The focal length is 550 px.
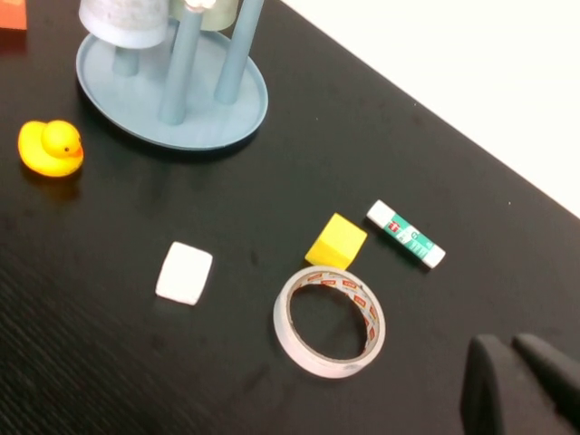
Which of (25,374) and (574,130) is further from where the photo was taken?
(574,130)

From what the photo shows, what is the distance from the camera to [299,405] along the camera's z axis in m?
0.418

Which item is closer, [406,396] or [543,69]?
[406,396]

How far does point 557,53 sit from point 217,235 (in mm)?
426

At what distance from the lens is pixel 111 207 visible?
0.462 metres

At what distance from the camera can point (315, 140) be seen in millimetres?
595

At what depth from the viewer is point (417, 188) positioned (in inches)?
23.86

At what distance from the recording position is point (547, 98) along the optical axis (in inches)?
24.97

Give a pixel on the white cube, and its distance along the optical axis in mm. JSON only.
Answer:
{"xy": [184, 274], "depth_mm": 423}

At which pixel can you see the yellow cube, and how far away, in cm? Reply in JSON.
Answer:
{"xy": [335, 243], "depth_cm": 47.3}

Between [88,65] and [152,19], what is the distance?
0.105m

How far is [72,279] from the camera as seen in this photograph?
1.362 ft

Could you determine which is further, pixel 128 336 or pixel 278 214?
pixel 278 214

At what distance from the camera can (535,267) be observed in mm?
597

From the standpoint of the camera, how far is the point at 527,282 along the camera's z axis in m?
0.581

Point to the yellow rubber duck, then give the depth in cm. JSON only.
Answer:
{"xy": [51, 148], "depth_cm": 44.4}

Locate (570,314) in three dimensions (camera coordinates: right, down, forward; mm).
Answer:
(299, 94, 576)

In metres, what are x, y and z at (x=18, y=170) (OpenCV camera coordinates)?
(-0.217, -0.044, 0.452)

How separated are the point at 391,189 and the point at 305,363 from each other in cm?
23.9

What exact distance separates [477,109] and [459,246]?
0.673 ft

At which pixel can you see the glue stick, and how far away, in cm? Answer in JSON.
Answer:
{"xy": [406, 234], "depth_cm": 53.7}
